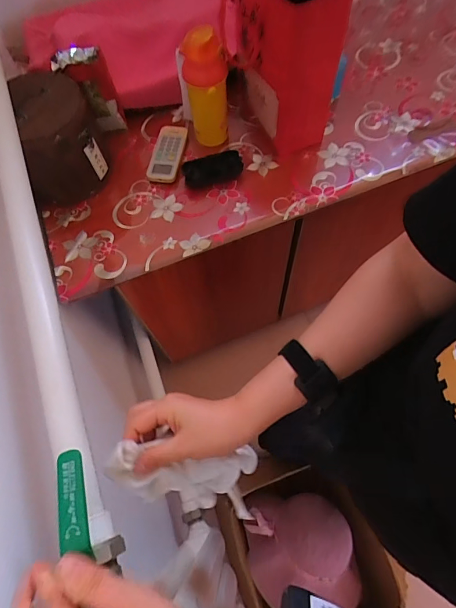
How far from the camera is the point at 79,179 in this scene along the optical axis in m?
0.643

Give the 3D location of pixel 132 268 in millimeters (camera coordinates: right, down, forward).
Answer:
(-170, -65, 680)

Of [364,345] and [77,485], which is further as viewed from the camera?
[364,345]

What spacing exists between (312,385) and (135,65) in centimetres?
87.2

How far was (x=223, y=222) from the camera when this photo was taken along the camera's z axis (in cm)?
69.0

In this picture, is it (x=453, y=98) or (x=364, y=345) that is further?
(x=453, y=98)

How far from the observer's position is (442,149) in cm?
70.6

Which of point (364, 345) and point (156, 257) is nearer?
point (364, 345)

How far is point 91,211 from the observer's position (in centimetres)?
69.6

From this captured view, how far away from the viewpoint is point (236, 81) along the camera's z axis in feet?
2.318

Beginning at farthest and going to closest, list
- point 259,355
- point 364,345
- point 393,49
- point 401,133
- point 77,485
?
point 259,355 > point 393,49 > point 401,133 > point 364,345 > point 77,485

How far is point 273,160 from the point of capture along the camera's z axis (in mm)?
720

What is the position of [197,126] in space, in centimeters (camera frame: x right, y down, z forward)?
(-6.0, -34.9, 73.2)

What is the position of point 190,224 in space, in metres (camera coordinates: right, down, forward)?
(-0.067, -0.145, 0.686)

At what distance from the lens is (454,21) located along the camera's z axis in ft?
2.757

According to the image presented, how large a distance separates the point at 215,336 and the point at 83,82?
0.824 meters

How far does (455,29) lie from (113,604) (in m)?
1.156

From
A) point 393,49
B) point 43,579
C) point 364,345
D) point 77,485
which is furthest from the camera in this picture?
point 393,49

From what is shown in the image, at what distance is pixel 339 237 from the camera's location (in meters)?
0.956

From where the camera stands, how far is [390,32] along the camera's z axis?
0.822 meters

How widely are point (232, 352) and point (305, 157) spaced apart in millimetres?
788

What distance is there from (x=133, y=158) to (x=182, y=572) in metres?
0.818

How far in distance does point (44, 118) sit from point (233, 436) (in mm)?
600
